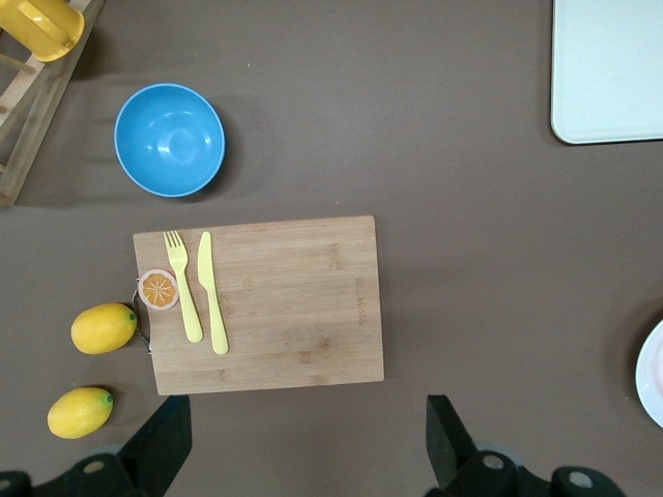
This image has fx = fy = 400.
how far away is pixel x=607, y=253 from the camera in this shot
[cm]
From where the picture was taken, pixel x=607, y=253 is about 55.6 centimetres away.
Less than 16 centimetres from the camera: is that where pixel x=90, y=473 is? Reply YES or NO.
YES
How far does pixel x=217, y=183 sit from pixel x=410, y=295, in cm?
Pixel x=410, y=295 and pixel x=217, y=183 are 30.9 centimetres apart.
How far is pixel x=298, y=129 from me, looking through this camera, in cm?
Pixel x=298, y=129 has a depth from the camera of 53.3 centimetres.
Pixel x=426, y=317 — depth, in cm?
In this image, the depth of pixel x=426, y=317 is roughly 57.0 centimetres.
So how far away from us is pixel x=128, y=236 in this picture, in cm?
Pixel x=128, y=236 appears at a camera distance of 55.5 centimetres.
